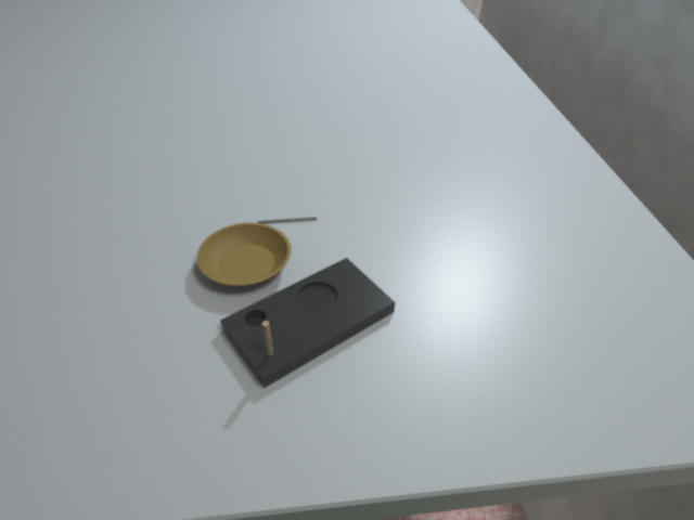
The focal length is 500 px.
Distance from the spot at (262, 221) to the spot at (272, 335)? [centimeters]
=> 14.5 centimeters
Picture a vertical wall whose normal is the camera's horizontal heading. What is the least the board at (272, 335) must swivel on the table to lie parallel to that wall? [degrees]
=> 37°
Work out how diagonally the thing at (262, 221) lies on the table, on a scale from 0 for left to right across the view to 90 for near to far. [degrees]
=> 8°
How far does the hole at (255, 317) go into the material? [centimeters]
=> 0.9 centimeters
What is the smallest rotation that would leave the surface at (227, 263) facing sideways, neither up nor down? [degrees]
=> 90°
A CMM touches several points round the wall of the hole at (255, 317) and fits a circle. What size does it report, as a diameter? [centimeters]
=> 1.6 centimeters
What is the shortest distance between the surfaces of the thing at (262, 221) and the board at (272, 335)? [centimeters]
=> 7.0 centimeters
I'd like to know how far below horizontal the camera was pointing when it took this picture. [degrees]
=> 43°
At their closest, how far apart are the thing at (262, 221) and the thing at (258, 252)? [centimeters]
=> 2.3 centimeters
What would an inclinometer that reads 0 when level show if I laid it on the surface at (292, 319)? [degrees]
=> 0°
